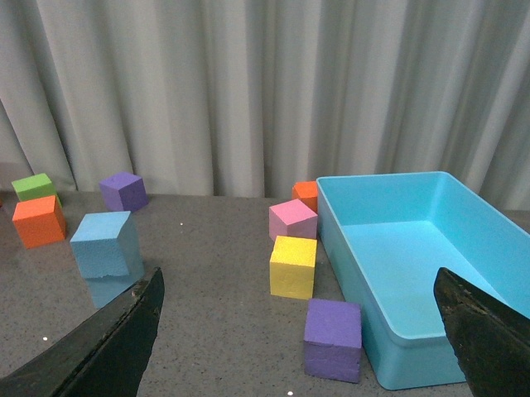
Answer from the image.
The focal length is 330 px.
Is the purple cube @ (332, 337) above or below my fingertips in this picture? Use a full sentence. In the picture, the purple cube @ (332, 337) is below the fingertips.
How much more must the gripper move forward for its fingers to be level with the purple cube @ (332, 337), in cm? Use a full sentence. Looking down the gripper's axis, the fingertips are behind the purple cube @ (332, 337) by 14.6 cm.
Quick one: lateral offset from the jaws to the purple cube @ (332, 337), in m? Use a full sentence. The lateral offset of the purple cube @ (332, 337) from the gripper fingertips is 0.060 m to the right.
